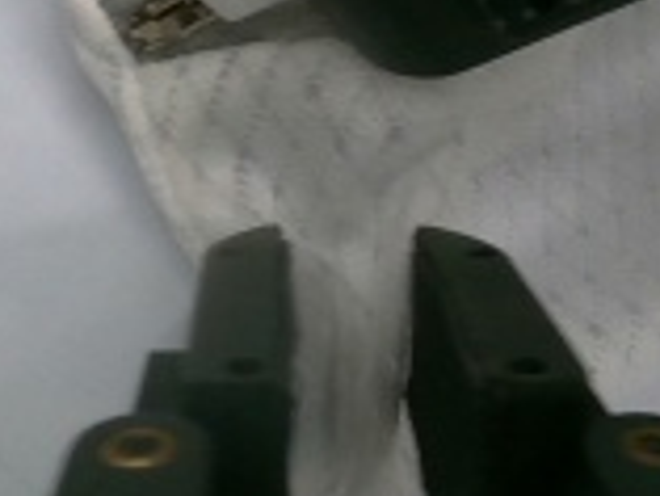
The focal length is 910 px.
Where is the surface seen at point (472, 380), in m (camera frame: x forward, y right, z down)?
(0.072, 0.011, 0.010)

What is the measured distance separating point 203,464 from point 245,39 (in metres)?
0.060

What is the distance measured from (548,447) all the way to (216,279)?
32 mm

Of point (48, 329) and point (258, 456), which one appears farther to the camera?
point (48, 329)

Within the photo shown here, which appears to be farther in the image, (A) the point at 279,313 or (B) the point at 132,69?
(B) the point at 132,69

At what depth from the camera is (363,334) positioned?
0.100 meters

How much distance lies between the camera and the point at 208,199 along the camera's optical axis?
0.343 feet

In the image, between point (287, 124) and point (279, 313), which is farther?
point (287, 124)

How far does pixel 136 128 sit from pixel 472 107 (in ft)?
0.152

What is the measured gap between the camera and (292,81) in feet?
0.353

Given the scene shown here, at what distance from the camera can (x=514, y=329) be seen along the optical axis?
0.253 feet

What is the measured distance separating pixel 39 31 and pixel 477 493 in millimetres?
83

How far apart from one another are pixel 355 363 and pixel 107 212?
40 mm

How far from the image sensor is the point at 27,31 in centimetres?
11.7

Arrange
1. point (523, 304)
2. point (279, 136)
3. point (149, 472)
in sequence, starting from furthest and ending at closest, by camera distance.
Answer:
point (279, 136) > point (523, 304) > point (149, 472)

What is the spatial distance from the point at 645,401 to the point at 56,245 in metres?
0.084

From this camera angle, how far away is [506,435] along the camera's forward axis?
0.230 ft

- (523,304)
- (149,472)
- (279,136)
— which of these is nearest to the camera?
(149,472)

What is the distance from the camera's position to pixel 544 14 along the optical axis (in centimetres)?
9.7

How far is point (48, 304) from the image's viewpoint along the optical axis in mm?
112

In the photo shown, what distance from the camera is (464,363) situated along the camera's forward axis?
7.4cm

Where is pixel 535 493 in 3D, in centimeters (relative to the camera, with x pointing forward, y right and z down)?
(7.1, 1.6, 1.9)

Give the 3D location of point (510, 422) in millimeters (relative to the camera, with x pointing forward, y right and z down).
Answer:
(70, 13, 13)
